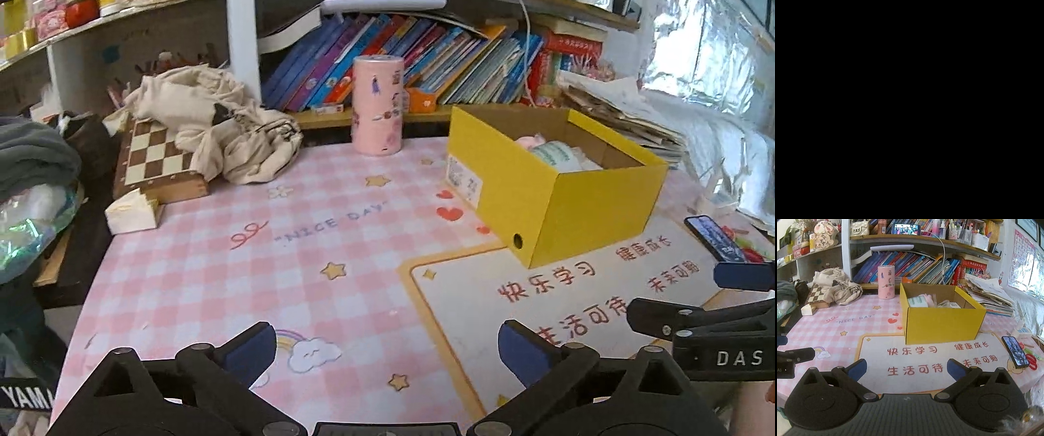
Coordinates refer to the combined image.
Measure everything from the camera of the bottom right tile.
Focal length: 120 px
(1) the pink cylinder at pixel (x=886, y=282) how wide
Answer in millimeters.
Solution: Roughly 84 millimeters.
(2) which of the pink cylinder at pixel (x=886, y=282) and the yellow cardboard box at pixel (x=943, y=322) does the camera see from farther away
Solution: The pink cylinder.
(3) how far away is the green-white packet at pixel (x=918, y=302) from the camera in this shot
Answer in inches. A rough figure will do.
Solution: Roughly 12 inches.
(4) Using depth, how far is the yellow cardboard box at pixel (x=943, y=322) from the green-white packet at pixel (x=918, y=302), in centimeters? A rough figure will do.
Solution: Roughly 9 centimeters.
